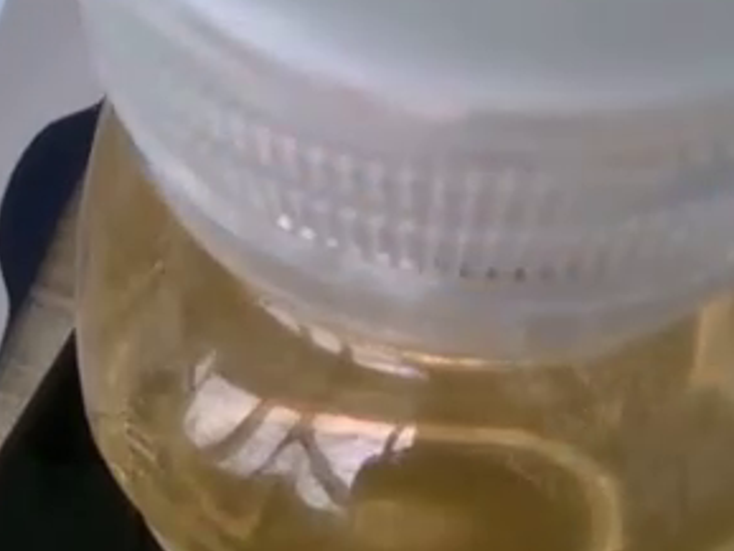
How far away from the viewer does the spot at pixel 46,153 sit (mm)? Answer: 164 millimetres.
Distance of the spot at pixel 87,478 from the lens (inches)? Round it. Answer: 3 inches.
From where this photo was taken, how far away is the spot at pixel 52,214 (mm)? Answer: 177 millimetres.
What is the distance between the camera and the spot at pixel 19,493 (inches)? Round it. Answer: 3 inches.
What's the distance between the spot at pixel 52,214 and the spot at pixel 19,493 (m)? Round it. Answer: 0.11 metres.
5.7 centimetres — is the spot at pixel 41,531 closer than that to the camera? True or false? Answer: False.
